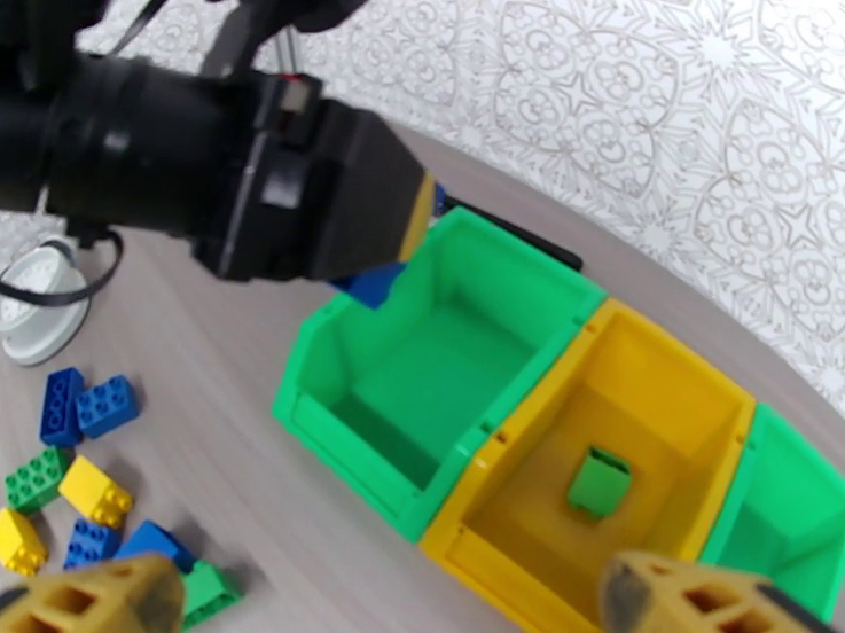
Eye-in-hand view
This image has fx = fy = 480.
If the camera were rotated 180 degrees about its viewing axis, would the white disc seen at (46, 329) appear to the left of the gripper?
no

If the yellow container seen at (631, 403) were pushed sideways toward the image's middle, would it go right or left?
left

